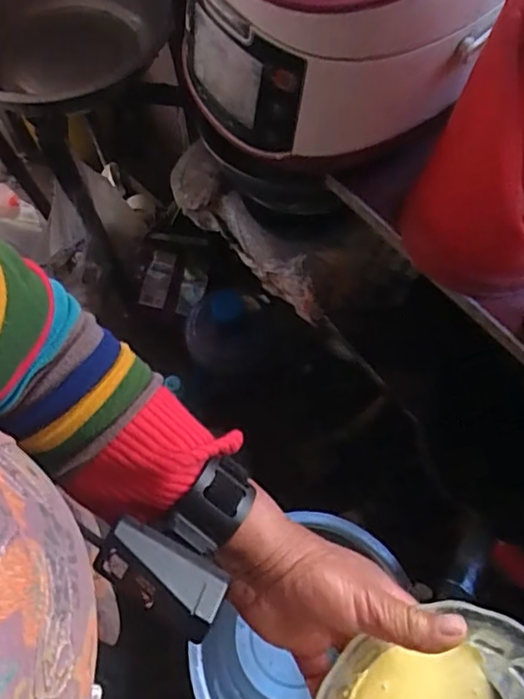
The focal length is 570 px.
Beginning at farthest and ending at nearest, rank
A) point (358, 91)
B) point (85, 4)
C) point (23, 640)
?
point (85, 4)
point (358, 91)
point (23, 640)

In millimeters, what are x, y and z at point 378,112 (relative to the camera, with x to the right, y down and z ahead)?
(107, -221, 517)

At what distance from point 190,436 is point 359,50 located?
341 mm

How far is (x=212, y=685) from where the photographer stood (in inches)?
28.99

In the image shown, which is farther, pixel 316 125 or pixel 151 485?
pixel 316 125

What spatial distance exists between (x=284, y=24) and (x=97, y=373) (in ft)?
1.059

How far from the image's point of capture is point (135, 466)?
0.319 metres

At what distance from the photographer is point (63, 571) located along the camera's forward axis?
0.802 feet

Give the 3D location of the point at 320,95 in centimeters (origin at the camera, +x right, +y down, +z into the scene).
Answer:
(5.1, -22.6, 48.9)

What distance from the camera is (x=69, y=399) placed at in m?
0.309

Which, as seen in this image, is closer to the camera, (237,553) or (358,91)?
(237,553)

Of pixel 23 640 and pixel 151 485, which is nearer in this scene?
pixel 23 640

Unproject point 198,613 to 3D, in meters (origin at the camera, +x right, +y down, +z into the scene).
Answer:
(-0.033, 0.131, 0.295)

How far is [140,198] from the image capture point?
4.064ft

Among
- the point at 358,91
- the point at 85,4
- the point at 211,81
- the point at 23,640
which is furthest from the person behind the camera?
the point at 85,4

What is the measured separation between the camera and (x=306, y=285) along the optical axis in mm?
934

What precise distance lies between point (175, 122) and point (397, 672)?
47.76 inches

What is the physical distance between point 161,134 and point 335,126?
0.919m

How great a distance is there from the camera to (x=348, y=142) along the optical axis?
0.541m

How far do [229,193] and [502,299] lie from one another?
1.676ft

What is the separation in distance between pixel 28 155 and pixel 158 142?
0.352 m

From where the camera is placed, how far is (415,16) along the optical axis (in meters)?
0.436

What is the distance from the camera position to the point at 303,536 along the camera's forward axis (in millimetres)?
349
